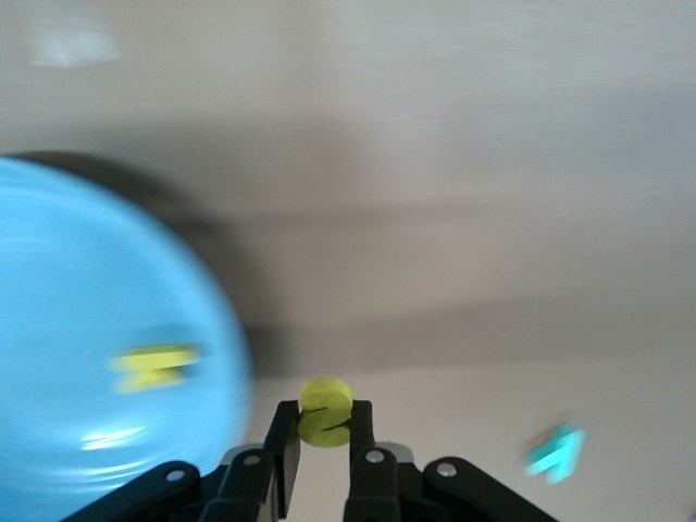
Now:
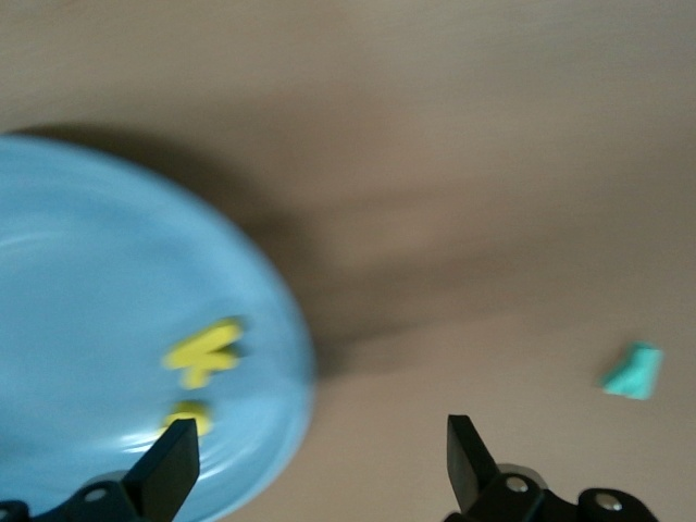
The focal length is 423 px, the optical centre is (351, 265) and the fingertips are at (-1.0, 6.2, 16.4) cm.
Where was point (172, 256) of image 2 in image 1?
[138, 275]
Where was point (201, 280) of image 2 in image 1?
[160, 300]
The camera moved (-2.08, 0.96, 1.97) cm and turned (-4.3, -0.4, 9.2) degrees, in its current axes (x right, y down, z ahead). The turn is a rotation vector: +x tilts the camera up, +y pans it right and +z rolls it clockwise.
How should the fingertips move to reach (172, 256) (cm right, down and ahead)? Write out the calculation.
In image 1: (138, 275)
Lens distortion: small
Corrected for the turn = (138, 275) rotated by (4.3, 0.4, -9.2) degrees = (144, 277)
Parallax in x = 144 - 172 = -28 px
Pixels from centre = 144 - 351 = -207 px
Depth = (focal length * move right - pixels from centre * move ahead) / parallax = (423 * (-2.08) - (-207) * 1.97) / (-28) = (-879.84 - (-407.79)) / (-28) = -472.05 / (-28) = 16.9 cm
Right of the camera = (x - centre x) * depth / focal length = (172 - 351) * 16.9 / 423 = -7.2 cm
Down from the camera = (y - centre y) * depth / focal length = (256 - 265) * 16.9 / 423 = -0.4 cm
From the fingertips = (right, down, depth) - fingertips = (-7.2, -0.4, 16.9) - (-1.0, 6.2, 16.4) = (-6.2, -6.6, 0.5) cm
Between the fingers? no
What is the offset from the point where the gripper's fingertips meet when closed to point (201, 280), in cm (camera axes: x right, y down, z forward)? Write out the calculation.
In image 1: (160, 300)
Lens distortion: small
Corrected for the turn = (160, 300) rotated by (4.3, 0.4, -9.2) degrees = (170, 298)
Parallax in x = 170 - 201 = -31 px
Pixels from centre = 170 - 351 = -181 px
Depth = (focal length * move right - pixels from centre * move ahead) / parallax = (423 * (-2.08) - (-181) * 1.97) / (-31) = (-879.84 - (-356.57)) / (-31) = -523.27 / (-31) = 16.9 cm
Right of the camera = (x - centre x) * depth / focal length = (201 - 351) * 16.9 / 423 = -6.0 cm
Down from the camera = (y - centre y) * depth / focal length = (280 - 265) * 16.9 / 423 = 0.6 cm
From the fingertips = (right, down, depth) - fingertips = (-6.0, 0.6, 16.9) - (-1.0, 6.2, 16.4) = (-5.0, -5.6, 0.5) cm
Between the fingers? no
